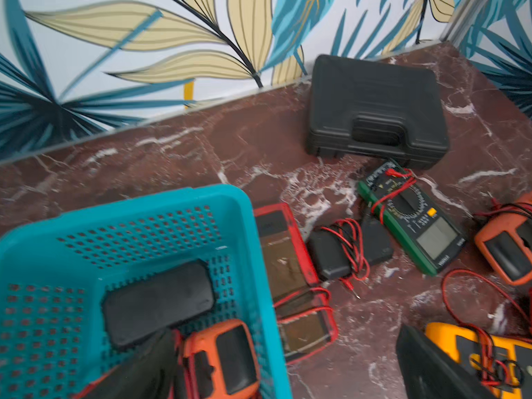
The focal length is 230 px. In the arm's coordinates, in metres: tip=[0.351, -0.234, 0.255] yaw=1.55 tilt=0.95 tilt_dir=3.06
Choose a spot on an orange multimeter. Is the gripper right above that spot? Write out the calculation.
Orange multimeter: at (221, 361)
Spot straight below the gripper: (275, 335)
Offset right in the image ≈ -0.055 m
Offset up in the image ≈ -0.024 m
Image right, in the arm's axes = (cos(yaw), sin(yaw)) = (cos(1.55), sin(1.55)) = (0.021, 1.000)
Image up, in the arm's axes = (-sin(yaw), cos(yaw)) = (-1.000, 0.021)
Move = offset right × image right + offset up × image up = -0.055 × (0.021, 1.000) + (-0.024) × (-1.000, 0.021) = (0.023, -0.056) m
New position = tip + move = (0.351, -0.234) + (0.023, -0.056) = (0.374, -0.290) m
Distance to move = √(0.023² + (-0.056)²) = 0.061 m
Lined up (within 0.02 m)? 0.061 ≥ 0.02, so no
